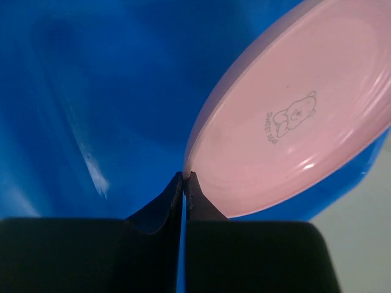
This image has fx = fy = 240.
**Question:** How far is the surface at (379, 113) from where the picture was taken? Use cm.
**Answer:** 19.1cm

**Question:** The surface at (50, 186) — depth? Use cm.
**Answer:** 27.4cm

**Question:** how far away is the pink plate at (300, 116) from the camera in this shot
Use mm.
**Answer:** 174mm

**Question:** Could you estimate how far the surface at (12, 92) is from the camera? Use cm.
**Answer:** 21.2cm

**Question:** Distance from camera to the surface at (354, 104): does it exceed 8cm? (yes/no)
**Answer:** Yes

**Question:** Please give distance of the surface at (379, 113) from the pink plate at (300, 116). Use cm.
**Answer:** 7.4cm

